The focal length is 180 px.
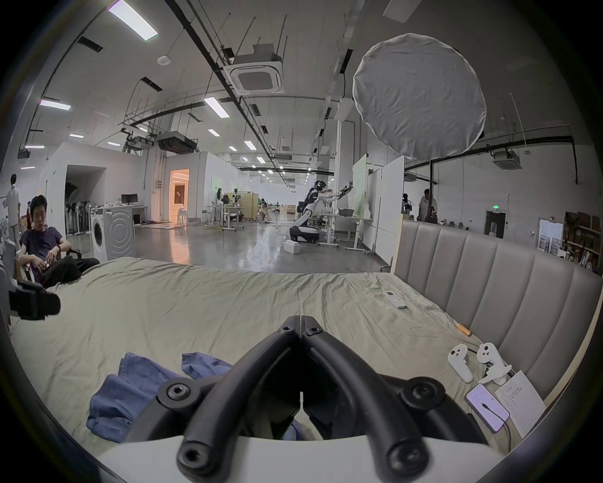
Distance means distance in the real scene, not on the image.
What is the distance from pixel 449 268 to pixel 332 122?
7.080 metres

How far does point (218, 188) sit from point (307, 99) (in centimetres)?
504.6

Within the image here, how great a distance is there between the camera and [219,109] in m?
3.493

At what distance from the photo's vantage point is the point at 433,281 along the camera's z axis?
66.6cm

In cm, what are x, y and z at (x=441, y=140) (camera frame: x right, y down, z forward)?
(85.1, -61.7, 74.8)

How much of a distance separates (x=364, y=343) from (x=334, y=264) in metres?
2.363

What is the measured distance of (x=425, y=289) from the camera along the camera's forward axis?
716 millimetres

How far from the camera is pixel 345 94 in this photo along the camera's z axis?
10.233 ft

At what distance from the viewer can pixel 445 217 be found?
6402 millimetres

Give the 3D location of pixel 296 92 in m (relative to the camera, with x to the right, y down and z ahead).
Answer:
(-0.194, -5.015, 4.621)

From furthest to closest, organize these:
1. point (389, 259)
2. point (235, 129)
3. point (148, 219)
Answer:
point (235, 129), point (148, 219), point (389, 259)

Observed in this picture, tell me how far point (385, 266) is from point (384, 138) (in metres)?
2.076

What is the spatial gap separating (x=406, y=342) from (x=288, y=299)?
1.574ft

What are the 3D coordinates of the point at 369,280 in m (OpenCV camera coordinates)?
(0.382, 0.216, 0.951)

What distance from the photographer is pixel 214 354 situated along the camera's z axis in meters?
0.371

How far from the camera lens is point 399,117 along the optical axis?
81.6cm

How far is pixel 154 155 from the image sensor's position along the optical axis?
497.0 cm

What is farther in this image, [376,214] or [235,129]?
[235,129]

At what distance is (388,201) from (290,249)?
196.6 cm

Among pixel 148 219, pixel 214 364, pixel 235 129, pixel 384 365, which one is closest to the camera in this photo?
pixel 214 364

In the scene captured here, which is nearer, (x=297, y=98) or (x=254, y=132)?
(x=297, y=98)

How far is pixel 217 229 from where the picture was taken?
5361 mm
